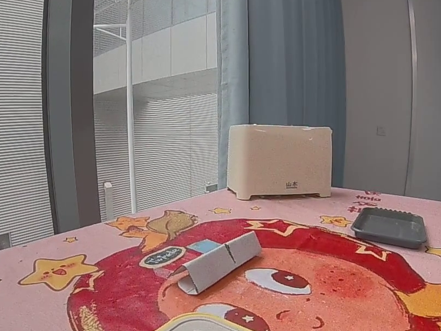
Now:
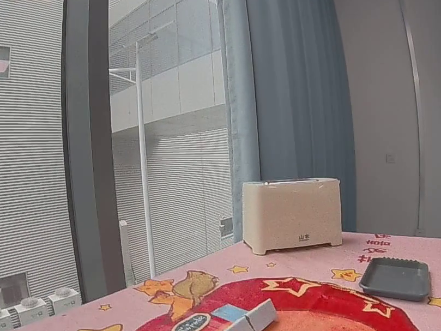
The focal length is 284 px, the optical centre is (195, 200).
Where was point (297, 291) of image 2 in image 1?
[283, 231]
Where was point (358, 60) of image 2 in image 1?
[357, 29]
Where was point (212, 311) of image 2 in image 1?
[188, 245]
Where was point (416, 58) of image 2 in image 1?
[415, 33]
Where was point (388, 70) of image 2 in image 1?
[386, 42]
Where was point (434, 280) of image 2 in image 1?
[430, 232]
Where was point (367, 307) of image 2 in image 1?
[361, 250]
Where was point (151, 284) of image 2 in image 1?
[125, 220]
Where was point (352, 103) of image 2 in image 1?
[347, 72]
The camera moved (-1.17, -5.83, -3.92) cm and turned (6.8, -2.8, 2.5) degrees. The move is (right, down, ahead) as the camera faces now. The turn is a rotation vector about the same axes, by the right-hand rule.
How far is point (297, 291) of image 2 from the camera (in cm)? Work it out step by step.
Match in image 1: (283, 231)
Lens distortion: too large to triangulate
Depth ≈ 42.6 cm
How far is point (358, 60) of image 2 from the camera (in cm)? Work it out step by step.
Match in image 1: (357, 29)
Lens distortion: too large to triangulate
Depth ≈ 230.0 cm
